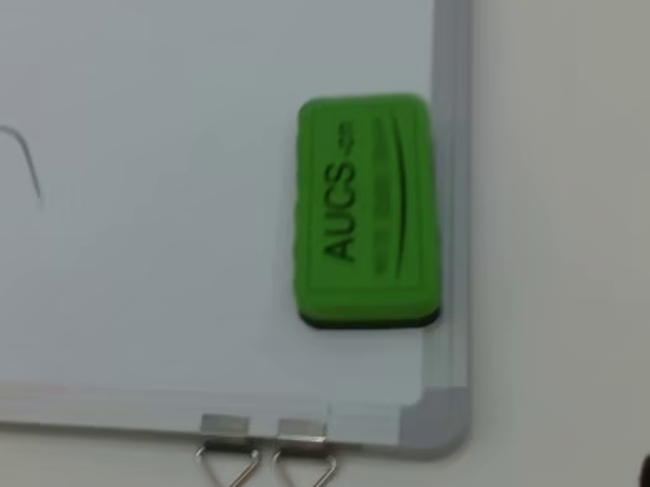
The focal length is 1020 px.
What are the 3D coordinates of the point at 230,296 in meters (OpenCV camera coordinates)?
(-0.041, 0.023, 0.442)

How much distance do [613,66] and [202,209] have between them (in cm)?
20.7

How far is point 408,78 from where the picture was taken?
0.502 m

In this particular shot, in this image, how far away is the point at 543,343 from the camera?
1.391 ft

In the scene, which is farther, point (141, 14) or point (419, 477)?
point (141, 14)

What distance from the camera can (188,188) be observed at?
474mm

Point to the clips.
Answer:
(303, 430)

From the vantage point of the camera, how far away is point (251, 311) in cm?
43.7

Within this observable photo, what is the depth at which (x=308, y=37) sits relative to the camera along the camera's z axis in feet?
1.706

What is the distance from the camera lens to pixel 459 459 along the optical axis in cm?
39.9

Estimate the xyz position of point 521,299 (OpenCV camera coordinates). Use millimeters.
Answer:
(82, 24, 435)

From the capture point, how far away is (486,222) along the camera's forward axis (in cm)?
45.6

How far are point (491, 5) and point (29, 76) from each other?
237mm

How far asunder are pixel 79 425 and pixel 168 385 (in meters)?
0.039

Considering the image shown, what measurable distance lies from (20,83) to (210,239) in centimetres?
14.3

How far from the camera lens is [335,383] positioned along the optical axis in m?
0.416

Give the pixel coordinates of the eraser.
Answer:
(368, 209)
